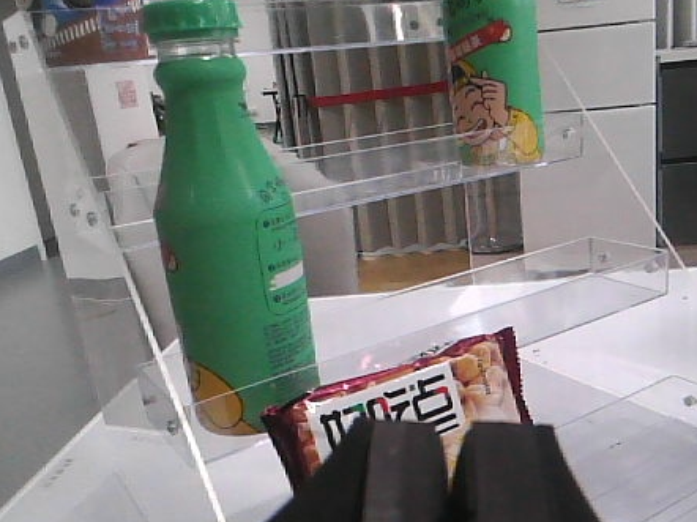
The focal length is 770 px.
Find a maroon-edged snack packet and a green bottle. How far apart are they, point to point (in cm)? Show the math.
Maroon-edged snack packet: pixel (404, 409), depth ≈ 37.7 cm
Green bottle: pixel (227, 224), depth ≈ 35.6 cm
Difference across the image ≈ 11.9 cm
Depth difference = 37.7 - 35.6 = 2.1 cm
Straight-line distance = √(difference across the image² + depth difference²) = √(11.9² + 2.1²) = 12.1 cm
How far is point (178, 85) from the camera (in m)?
0.346
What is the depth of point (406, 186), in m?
0.482
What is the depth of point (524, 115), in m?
0.541
